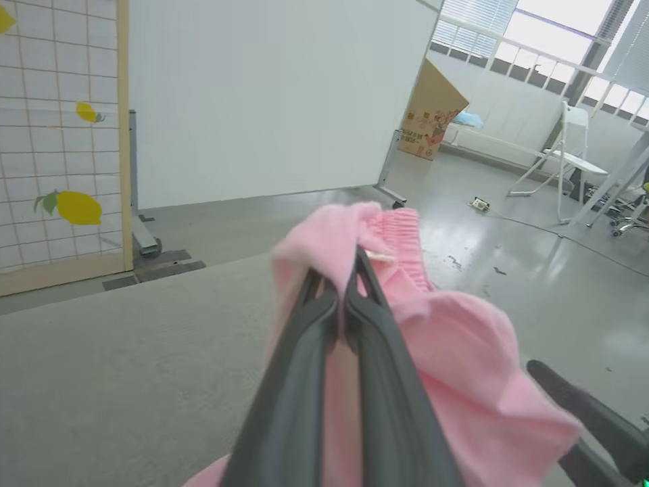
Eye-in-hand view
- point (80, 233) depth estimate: 725 millimetres.
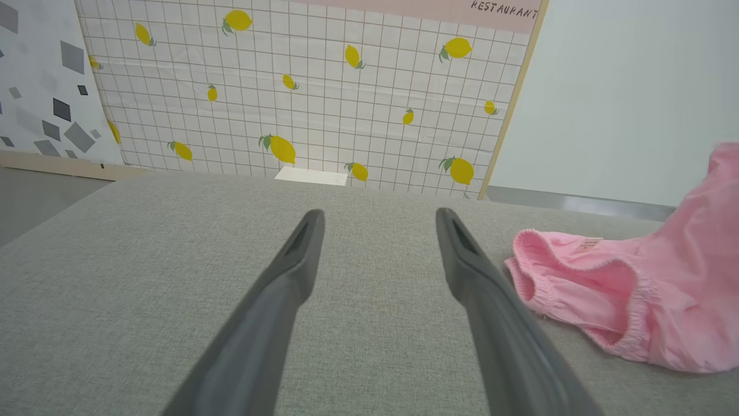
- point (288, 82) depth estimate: 807 millimetres.
